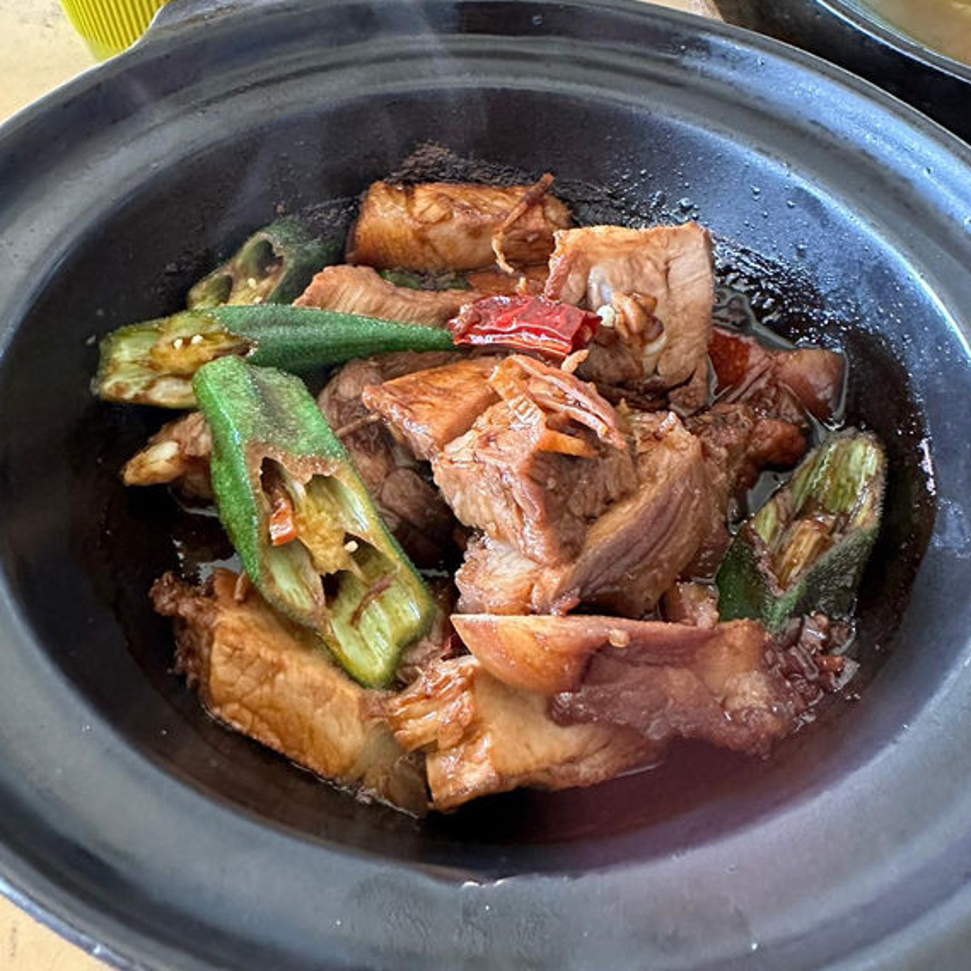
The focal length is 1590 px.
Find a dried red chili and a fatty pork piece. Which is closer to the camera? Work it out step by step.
Dried red chili: at (524, 325), depth: about 28.6 cm
Fatty pork piece: at (644, 676), depth: about 24.6 cm
Comparison: 24.6 < 28.6
Closer: fatty pork piece
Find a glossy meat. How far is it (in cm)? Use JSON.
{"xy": [285, 690], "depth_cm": 25.5}
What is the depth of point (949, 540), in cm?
26.3
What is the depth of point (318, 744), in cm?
25.3
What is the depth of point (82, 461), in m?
0.273
